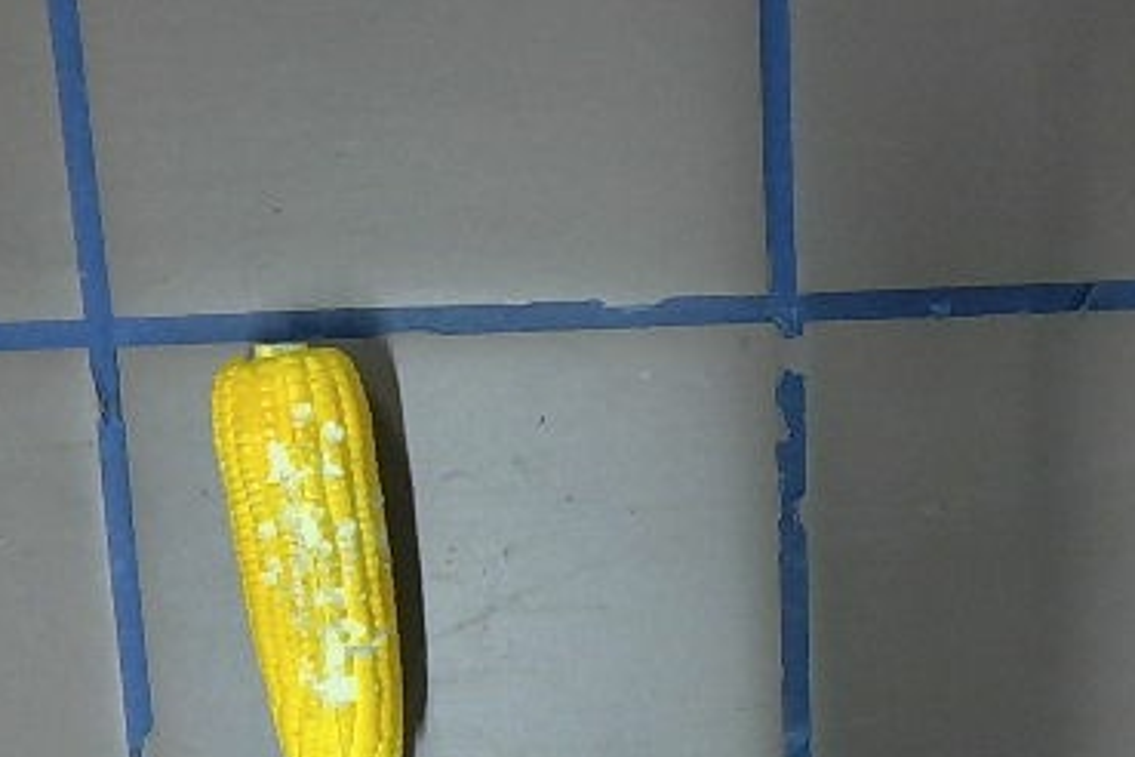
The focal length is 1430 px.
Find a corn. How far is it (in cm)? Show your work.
Location: (290, 407)
Endpoints: (246, 614), (392, 595)
Apparent size = √((392 - 246)² + (614 - 595)²) = 147 px
Actual size ≈ 4.7 cm
Depth = focal length × actual size / apparent size = 1430 × 4.7 / 147 = 45.7 cm
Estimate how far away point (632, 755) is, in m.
0.516
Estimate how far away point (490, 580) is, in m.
0.506
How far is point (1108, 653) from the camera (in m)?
0.506
